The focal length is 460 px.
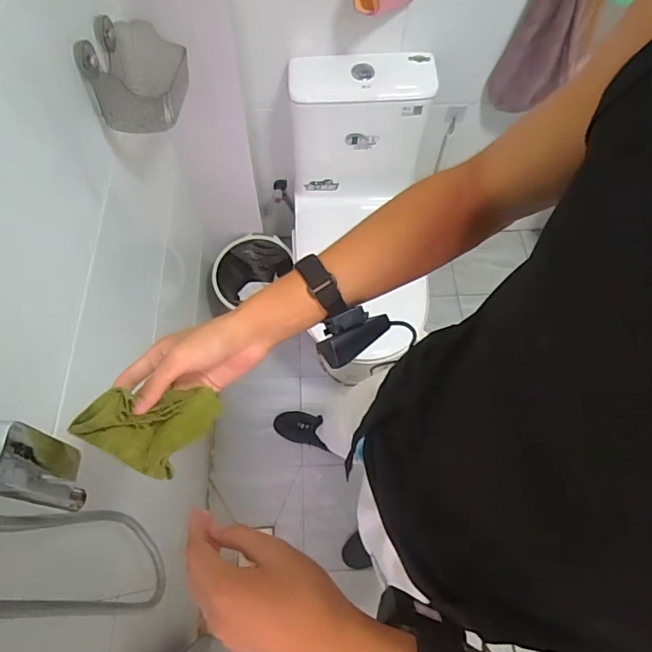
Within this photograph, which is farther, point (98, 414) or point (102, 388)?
point (102, 388)

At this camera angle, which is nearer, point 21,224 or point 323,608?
point 323,608

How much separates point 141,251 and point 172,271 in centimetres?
14.1

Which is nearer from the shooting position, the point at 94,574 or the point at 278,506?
the point at 94,574

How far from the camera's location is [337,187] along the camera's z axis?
1.437 meters

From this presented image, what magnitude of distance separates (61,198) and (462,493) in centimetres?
107.5

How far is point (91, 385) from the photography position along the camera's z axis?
1208 millimetres

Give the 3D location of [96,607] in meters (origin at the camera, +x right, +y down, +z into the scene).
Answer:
(-0.251, 0.307, 0.504)

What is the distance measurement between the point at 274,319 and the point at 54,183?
87.2cm

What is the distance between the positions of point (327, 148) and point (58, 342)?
0.884m

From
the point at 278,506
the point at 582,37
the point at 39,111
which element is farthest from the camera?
the point at 278,506

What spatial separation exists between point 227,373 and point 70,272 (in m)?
0.891

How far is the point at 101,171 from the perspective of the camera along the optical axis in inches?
42.34

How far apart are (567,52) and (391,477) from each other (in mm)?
1261

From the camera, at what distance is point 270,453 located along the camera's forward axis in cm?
154.3

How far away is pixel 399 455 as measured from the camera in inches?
18.49

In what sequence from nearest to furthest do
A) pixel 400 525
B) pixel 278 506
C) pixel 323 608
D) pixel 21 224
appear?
pixel 323 608 → pixel 400 525 → pixel 21 224 → pixel 278 506

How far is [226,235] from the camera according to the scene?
1467mm

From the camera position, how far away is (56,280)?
1.121 meters

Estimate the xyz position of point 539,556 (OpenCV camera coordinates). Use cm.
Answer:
(14.4, 15.5, 31.2)

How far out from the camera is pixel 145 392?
1.371 ft

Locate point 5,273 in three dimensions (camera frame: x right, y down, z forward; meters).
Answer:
(-0.736, -0.121, 1.055)

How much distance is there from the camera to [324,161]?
1356mm
